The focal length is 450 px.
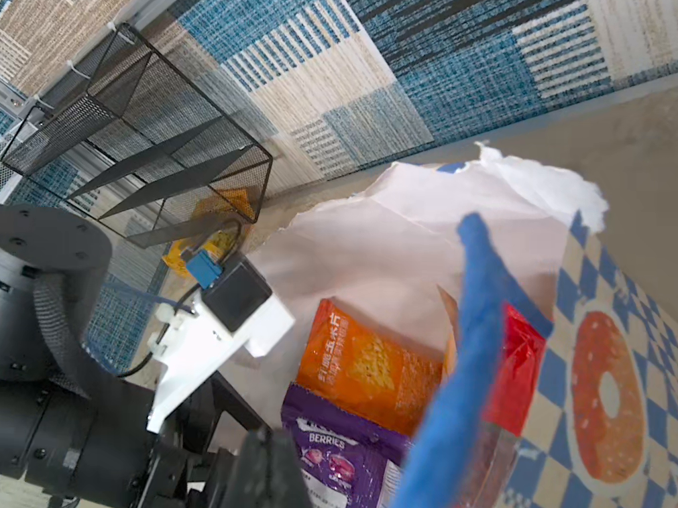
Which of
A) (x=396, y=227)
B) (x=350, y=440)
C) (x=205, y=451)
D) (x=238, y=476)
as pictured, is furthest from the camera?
(x=350, y=440)

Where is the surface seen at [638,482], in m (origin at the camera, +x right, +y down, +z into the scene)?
(0.108, 0.077, 0.197)

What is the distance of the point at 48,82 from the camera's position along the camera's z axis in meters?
0.712

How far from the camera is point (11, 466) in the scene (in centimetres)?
20.3

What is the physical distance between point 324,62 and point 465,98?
0.191 m

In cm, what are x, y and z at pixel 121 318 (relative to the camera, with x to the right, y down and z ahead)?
(-46.6, 12.8, 91.9)

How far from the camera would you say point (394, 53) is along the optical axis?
1.897 ft

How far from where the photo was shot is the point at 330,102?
66.2cm

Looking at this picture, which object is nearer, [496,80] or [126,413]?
[126,413]

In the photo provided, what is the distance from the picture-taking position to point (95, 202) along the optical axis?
876 millimetres

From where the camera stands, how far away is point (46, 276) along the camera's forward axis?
17.8 centimetres

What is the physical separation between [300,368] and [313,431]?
41mm

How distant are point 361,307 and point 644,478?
0.182 meters

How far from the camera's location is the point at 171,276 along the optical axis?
3.039ft

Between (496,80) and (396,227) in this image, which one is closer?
(396,227)

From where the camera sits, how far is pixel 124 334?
3.026 feet

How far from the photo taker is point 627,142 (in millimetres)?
508

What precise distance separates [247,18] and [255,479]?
0.594m

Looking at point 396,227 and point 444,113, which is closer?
point 396,227

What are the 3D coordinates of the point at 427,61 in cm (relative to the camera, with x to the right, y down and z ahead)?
(10.9, -23.0, 58.1)

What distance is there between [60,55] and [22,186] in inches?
10.16

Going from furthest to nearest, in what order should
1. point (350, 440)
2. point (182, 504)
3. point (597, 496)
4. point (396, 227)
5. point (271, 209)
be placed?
point (271, 209) > point (350, 440) > point (396, 227) > point (182, 504) > point (597, 496)

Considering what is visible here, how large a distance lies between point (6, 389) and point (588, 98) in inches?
25.22
